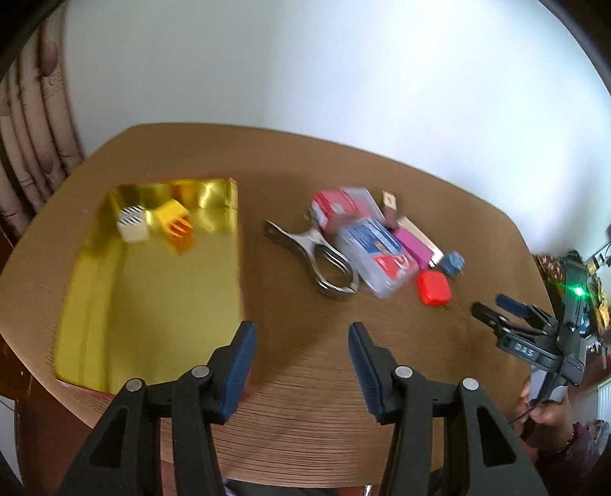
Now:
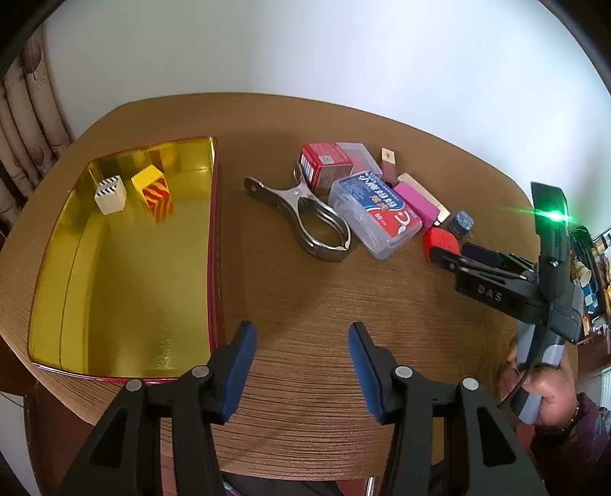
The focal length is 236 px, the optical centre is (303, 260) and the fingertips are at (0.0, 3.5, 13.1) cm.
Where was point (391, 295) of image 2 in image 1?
[390, 331]
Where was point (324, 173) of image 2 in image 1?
[335, 220]
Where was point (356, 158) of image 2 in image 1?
[361, 205]
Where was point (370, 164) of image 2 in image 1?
[374, 210]
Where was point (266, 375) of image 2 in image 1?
[274, 396]
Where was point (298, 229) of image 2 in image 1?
[310, 270]
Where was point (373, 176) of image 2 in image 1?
[376, 222]
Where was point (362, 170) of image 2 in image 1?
[366, 216]
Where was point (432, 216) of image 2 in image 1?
[427, 259]
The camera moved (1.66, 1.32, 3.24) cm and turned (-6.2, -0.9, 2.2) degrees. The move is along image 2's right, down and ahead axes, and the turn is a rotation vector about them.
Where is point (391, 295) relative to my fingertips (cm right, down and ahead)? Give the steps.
Match in image 1: (390, 331)
Lens distortion: small
Corrected for the turn = (390, 331) rotated by (6.2, 0.9, -2.2) degrees = (394, 301)
Parallax in y = 301 - 295 = 6 px, too small to triangulate
Depth ≈ 21.4 cm
Right of the camera ≈ 8.6 cm
Down from the camera ≈ 3.4 cm
Offset = (right, down, depth) - fingertips = (8.6, 3.4, 21.4) - (0.0, 3.5, 13.1) = (8.6, -0.1, 8.3) cm
Between the fingers? no
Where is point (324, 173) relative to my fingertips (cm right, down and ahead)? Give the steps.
Match in image 1: (335, 220)
Lens distortion: too large to triangulate
Depth ≈ 23.1 cm
Right of the camera ≈ 2.2 cm
Down from the camera ≈ -9.0 cm
Offset = (right, down, depth) - fingertips = (2.2, -9.0, 23.1) - (0.0, 3.5, 13.1) = (2.2, -12.5, 10.0) cm
Between the fingers? no
